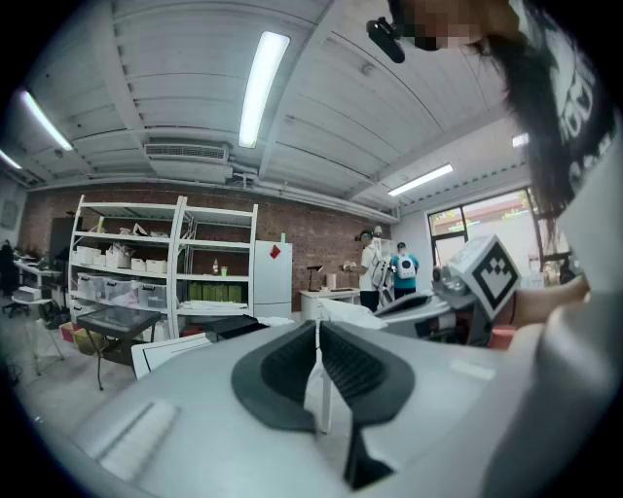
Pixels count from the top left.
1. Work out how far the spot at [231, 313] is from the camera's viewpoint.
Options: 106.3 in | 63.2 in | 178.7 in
63.2 in
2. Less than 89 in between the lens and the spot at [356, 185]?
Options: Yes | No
No
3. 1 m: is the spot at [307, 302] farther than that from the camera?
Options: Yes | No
Yes
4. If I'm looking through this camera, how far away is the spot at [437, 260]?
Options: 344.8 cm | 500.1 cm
344.8 cm
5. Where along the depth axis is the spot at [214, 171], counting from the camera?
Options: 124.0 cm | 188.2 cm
188.2 cm
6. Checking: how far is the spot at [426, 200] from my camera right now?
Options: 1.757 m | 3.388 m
3.388 m
